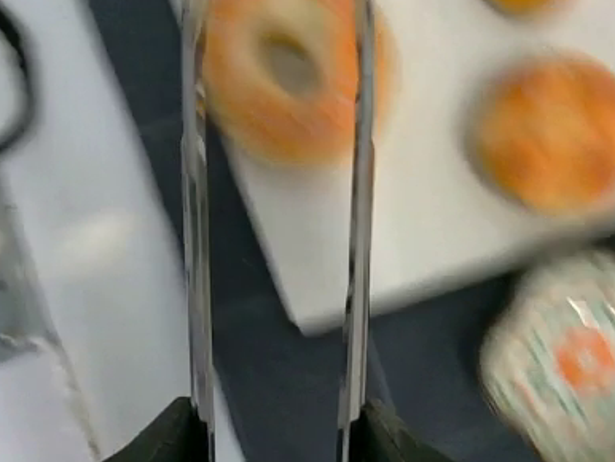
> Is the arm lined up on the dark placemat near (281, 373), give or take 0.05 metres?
no
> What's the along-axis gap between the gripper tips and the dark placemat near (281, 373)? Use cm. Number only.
10.3
